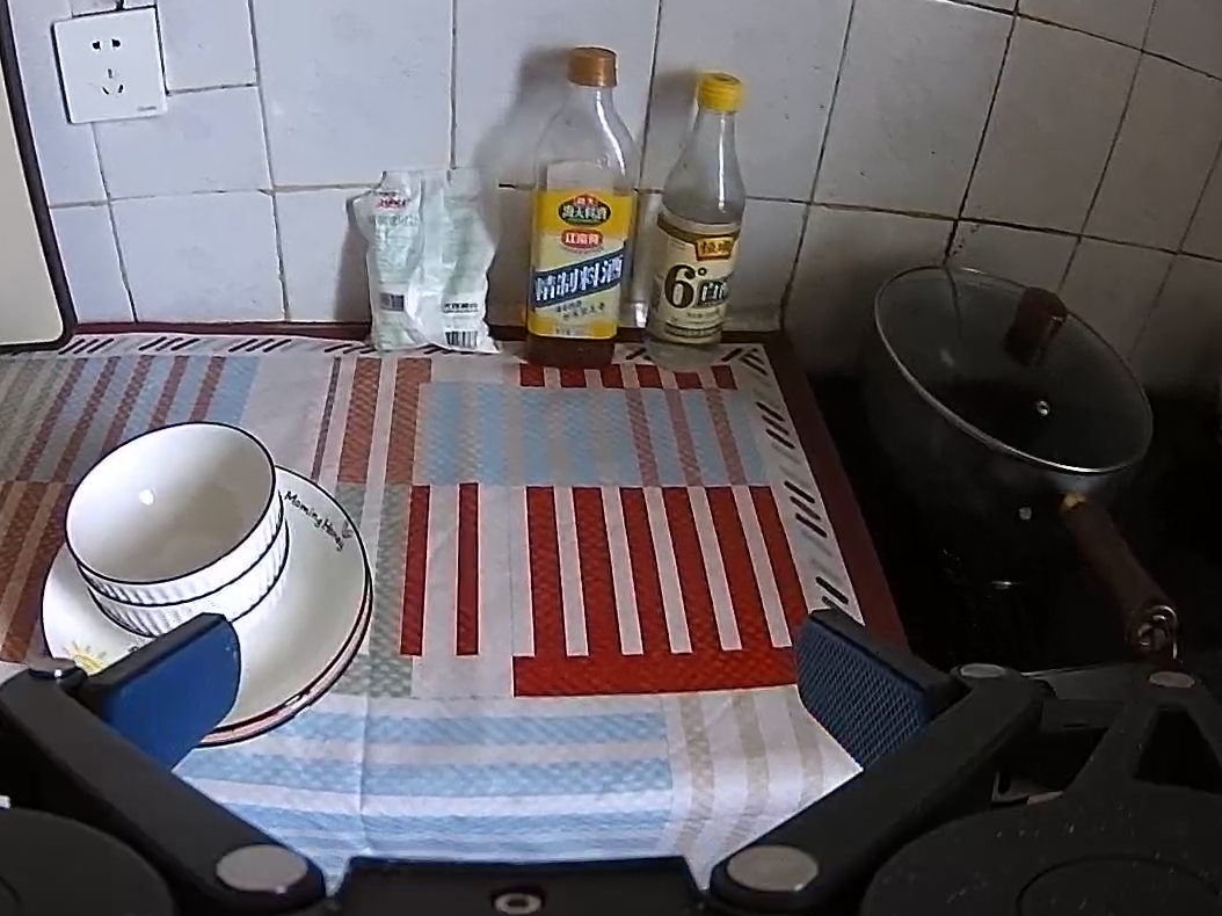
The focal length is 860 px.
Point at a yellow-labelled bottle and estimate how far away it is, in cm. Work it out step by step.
Position in the image: (583, 153)
Opposite edges: (535, 203), (635, 210)
Size in pixels = √((635 − 535)² + (210 − 203)²) = 100 px
Actual size ≈ 7.3 cm
Depth = focal length × actual size / size in pixels = 860 × 7.3 / 100 = 62.8 cm
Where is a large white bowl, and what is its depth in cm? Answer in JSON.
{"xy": [177, 514], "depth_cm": 44.7}
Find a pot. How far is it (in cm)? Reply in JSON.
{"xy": [1008, 420], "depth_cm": 52.0}
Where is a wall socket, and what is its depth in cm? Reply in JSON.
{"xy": [107, 53], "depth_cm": 56.6}
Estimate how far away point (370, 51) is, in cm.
58.8
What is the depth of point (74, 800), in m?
0.067
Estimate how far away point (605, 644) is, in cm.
50.6
